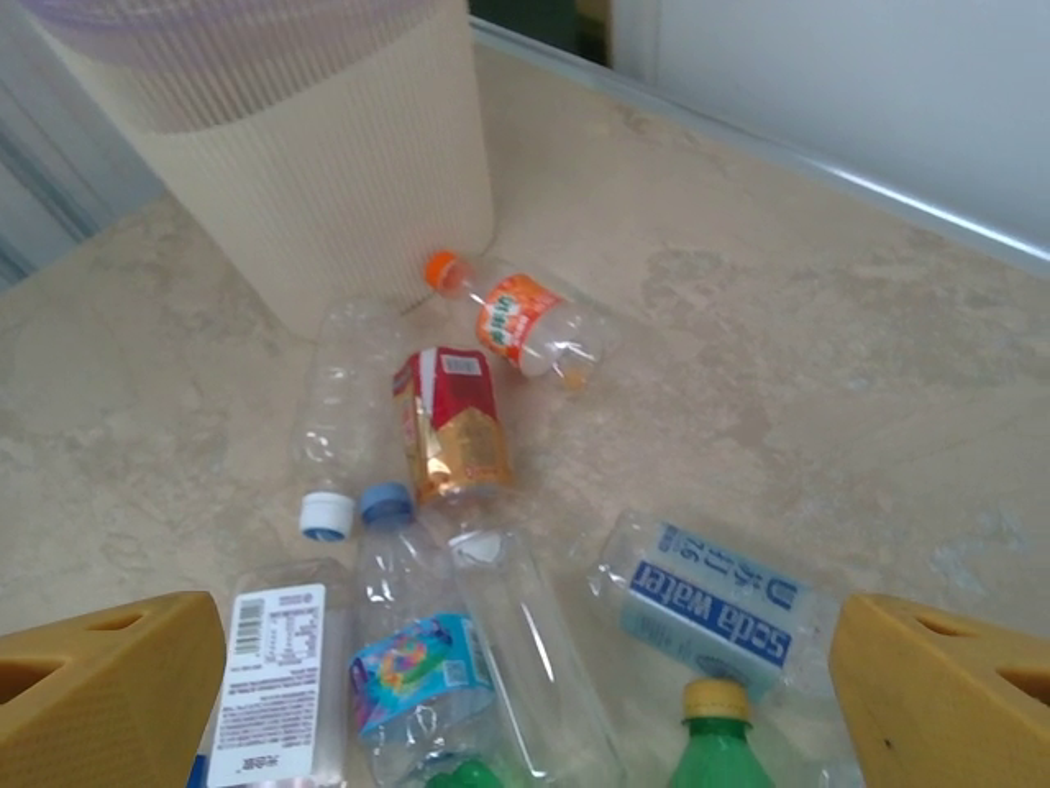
Getting the white cap at (325, 517) to the yellow cap at (706, 696) means moving it which way on screen, right or left?
A. right B. left
A
Is the white cap at (325, 517) small enough across to fit between gripper fingers set to 7 cm?
A. Yes B. No
A
Does the white cap at (325, 517) need to move down or up in the image so that it reaches the yellow cap at (706, 696)?
A. up B. down
B
